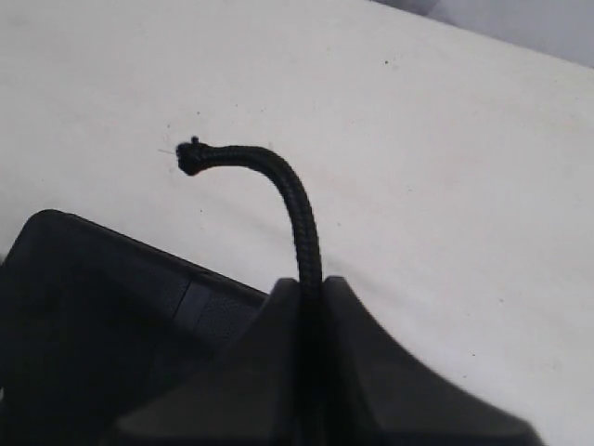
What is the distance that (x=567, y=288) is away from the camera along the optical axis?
0.851ft

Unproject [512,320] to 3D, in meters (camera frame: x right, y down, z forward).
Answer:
(0.121, 0.064, 0.258)

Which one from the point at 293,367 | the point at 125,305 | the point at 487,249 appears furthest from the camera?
the point at 487,249

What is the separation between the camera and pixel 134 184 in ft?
1.034

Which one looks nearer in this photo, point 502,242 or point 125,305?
point 125,305

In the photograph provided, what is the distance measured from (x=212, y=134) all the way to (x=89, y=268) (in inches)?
5.05

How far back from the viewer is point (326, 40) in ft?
1.091

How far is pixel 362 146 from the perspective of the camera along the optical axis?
0.303m

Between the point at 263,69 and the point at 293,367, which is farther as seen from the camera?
the point at 263,69

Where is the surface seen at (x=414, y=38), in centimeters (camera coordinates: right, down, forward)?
(8.3, -11.6, 32.3)

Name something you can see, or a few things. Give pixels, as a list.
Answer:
- cord (302,214)

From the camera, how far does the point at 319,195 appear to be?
0.970ft

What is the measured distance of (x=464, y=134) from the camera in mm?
296

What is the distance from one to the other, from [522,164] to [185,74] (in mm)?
240

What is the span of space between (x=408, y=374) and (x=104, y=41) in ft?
1.204

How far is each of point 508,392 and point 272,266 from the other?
5.79 inches

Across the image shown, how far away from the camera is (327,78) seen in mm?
322

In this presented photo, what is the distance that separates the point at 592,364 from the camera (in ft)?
0.806
